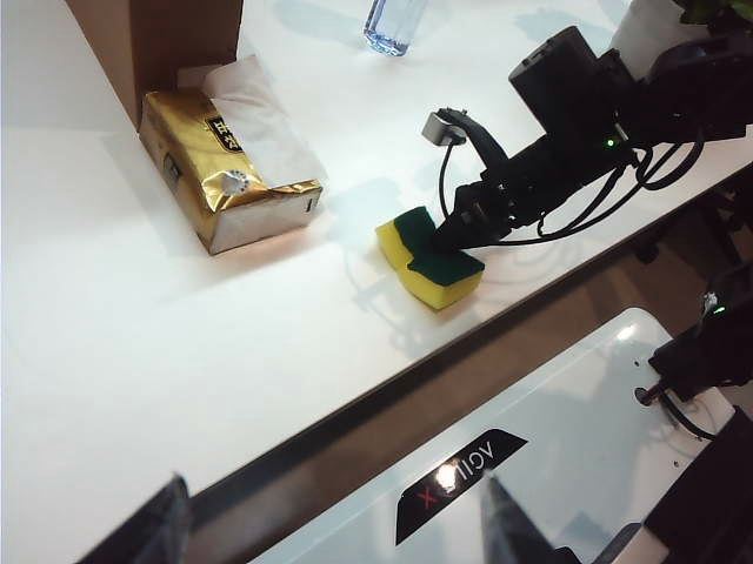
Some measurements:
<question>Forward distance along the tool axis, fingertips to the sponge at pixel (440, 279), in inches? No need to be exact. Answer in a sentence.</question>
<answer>Counting only the direction the gripper points, the sponge at pixel (440, 279) is ahead of the jaw tips by 14in.</answer>
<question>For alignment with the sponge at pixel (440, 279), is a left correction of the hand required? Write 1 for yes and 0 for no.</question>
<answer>0</answer>
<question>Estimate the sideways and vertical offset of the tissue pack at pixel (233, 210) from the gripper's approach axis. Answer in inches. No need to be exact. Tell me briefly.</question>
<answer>The gripper should go 5in left and 3in down.</answer>
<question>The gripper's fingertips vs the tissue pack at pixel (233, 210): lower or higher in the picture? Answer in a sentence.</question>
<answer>In the picture, the gripper's fingertips appear lower than the tissue pack at pixel (233, 210).</answer>
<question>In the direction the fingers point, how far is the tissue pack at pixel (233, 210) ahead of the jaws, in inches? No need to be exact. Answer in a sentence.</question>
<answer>The gripper's remaining advance to be level with the tissue pack at pixel (233, 210) is 13in.</answer>
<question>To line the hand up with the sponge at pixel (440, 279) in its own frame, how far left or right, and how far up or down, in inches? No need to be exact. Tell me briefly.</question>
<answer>You'd move 2in right and 6in down.</answer>
